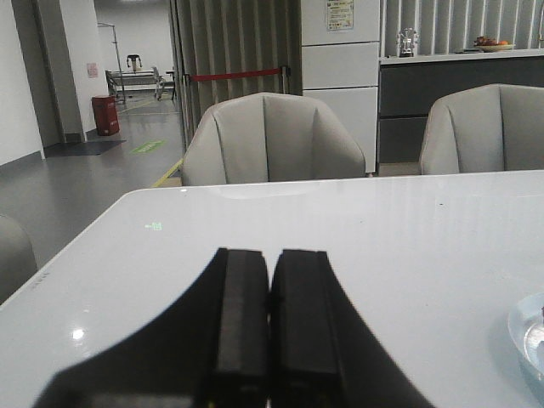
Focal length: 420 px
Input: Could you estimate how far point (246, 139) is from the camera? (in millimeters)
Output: 1169 mm
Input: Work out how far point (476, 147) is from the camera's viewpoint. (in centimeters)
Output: 106.5 cm
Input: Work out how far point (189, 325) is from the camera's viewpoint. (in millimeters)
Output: 81 mm
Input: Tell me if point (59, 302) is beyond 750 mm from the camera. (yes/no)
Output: No
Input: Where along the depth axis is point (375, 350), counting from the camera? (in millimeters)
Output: 78 mm
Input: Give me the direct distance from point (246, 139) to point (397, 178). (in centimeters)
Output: 45.8 cm
